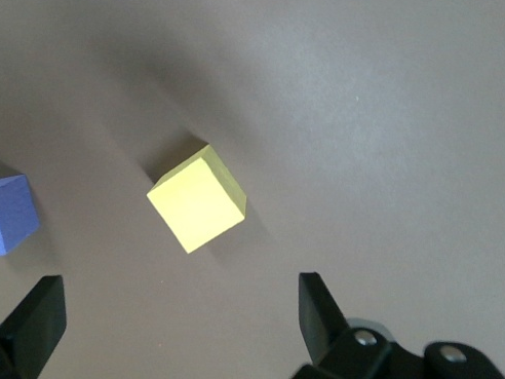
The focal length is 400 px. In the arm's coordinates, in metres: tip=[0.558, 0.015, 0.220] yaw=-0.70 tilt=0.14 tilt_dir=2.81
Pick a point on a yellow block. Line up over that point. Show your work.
Yellow block: at (198, 198)
Going straight down, the gripper lands at: (225, 158)
Error right in the picture ≈ -0.018 m
Error up in the picture ≈ -0.022 m
Picture right, in the arm's axes = (cos(yaw), sin(yaw)) = (cos(-0.70), sin(-0.70)) = (0.765, -0.644)
Picture up, in the arm's axes = (-sin(yaw), cos(yaw)) = (0.644, 0.765)
Move = error right × picture right + error up × picture up = -0.018 × (0.765, -0.644) + (-0.022) × (0.644, 0.765) = (-0.028, -0.005) m
Goal = tip + move = (0.558, 0.015) + (-0.028, -0.005) = (0.530, 0.010) m
Distance to move = √((-0.028)² + (-0.005)²) = 0.028 m
Lined up already (within 0.02 m)? 0.028 ≥ 0.02, so no
